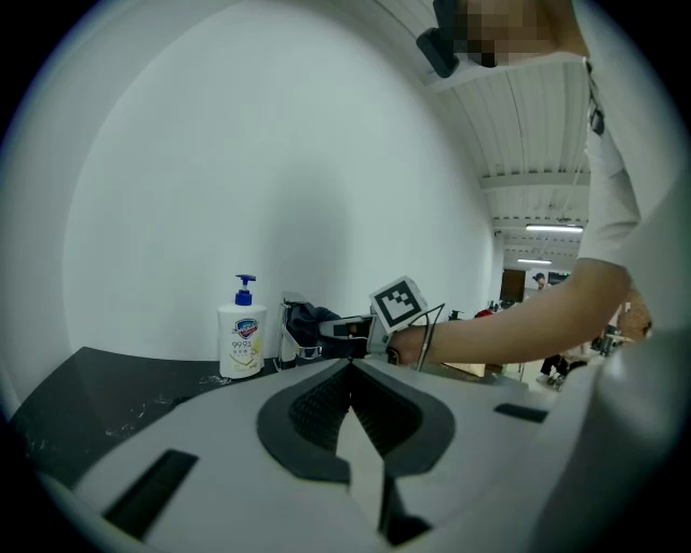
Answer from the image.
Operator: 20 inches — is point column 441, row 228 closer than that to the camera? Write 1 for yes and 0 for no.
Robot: 0
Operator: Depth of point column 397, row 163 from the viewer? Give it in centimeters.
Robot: 59.8 centimeters
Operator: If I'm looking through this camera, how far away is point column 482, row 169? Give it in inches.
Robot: 64.5 inches
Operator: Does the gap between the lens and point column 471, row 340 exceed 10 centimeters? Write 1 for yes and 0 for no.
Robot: 1
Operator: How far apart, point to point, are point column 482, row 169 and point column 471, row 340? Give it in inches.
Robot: 108.2 inches
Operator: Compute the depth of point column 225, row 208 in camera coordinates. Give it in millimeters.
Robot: 285 millimeters
